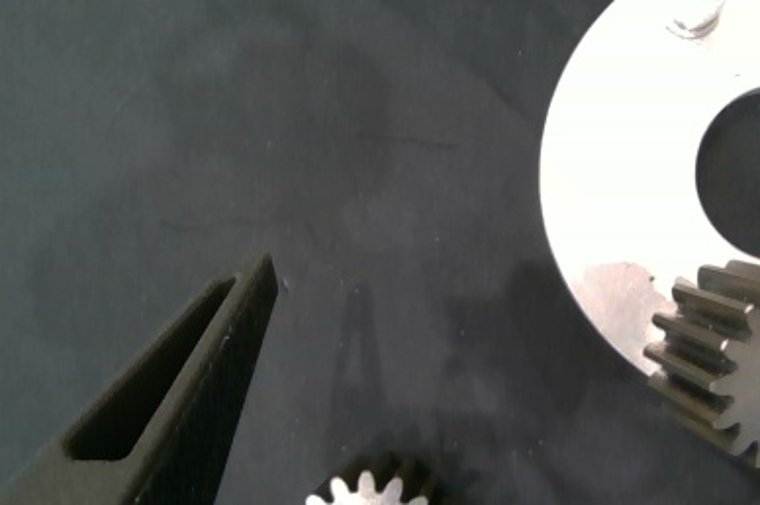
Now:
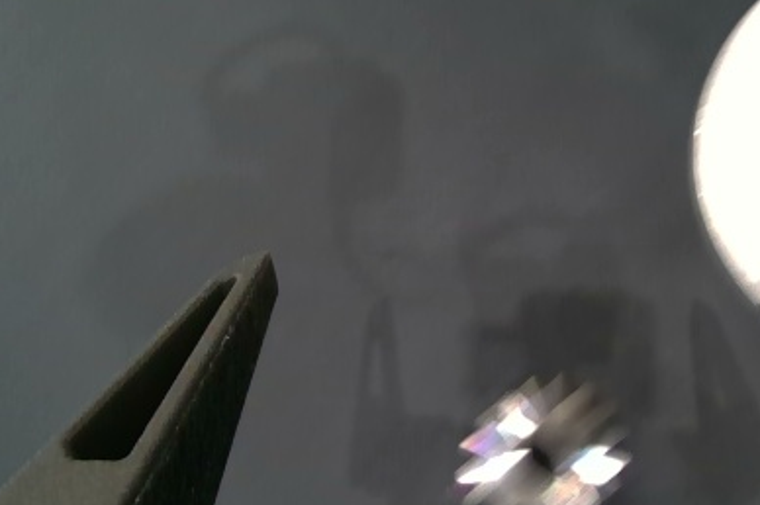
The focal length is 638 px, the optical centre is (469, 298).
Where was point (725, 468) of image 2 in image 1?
out of view
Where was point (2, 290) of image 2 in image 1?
out of view
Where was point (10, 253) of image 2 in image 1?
out of view
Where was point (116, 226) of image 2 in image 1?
out of view
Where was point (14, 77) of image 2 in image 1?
out of view
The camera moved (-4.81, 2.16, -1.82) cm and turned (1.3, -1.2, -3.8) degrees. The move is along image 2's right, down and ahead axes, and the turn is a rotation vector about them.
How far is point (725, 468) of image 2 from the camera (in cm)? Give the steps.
Same point in image 1: out of view, so can't triangulate
Depth by eye ≈ 20.2 cm
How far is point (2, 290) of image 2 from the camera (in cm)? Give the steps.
Same point in image 1: out of view, so can't triangulate
Depth by eye ≈ 22.2 cm
